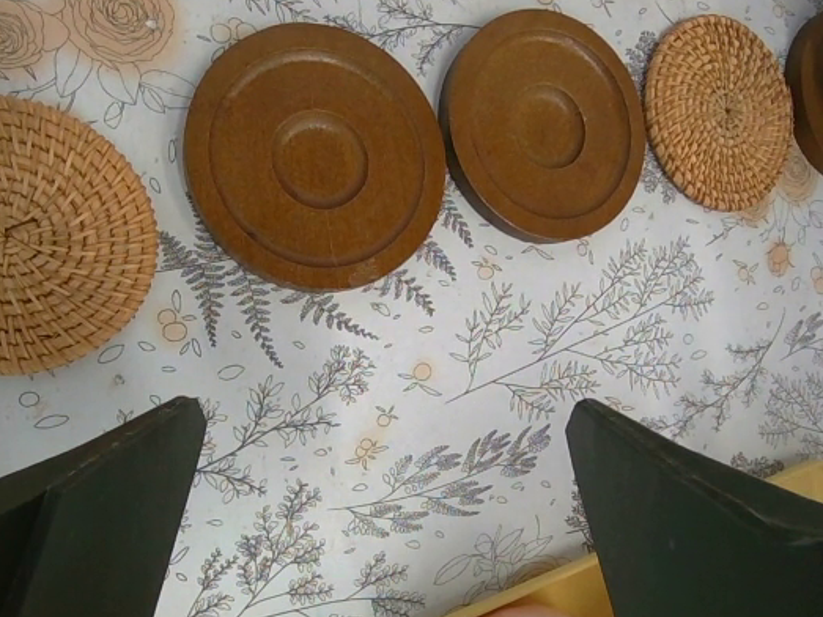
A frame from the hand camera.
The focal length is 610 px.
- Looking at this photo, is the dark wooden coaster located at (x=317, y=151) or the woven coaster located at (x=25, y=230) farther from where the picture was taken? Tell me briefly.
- The dark wooden coaster is the more distant one.
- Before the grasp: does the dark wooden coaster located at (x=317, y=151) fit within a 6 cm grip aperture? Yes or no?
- no
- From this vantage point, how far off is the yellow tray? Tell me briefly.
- That's 29.6 cm.
